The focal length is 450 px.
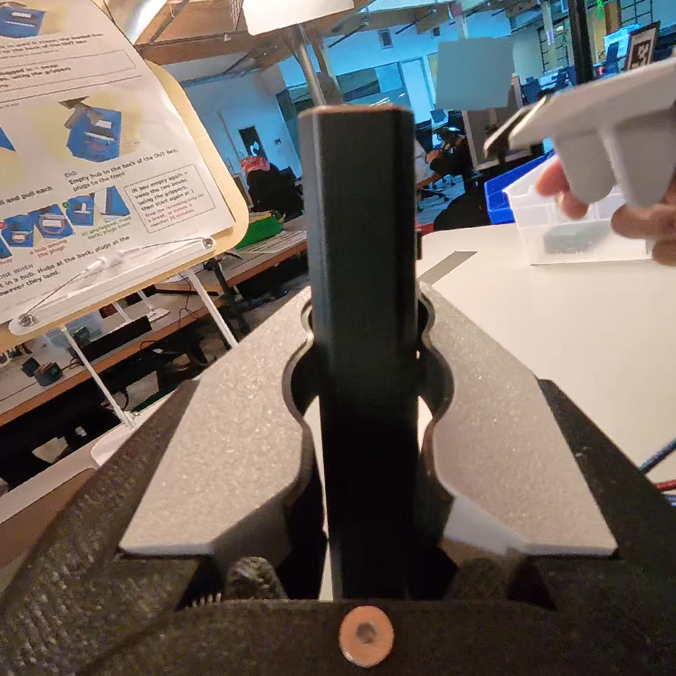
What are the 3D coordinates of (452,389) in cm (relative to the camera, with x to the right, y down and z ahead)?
(2.4, 1.1, 9.1)

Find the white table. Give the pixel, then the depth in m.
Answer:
(582, 350), 0.357 m

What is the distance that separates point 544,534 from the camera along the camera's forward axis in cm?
6.3

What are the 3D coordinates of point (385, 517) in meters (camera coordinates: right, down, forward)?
(0.012, 0.045, 0.111)

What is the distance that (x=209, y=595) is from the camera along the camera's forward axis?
0.066 meters

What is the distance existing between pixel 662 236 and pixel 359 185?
0.226m

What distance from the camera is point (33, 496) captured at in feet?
1.535

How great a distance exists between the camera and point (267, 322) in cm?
11.4

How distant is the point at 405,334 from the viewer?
3.80 inches

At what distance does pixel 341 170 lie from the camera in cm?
8.6

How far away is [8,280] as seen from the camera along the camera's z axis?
440 mm

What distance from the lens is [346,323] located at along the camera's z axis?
0.096 meters

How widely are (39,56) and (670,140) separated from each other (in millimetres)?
580
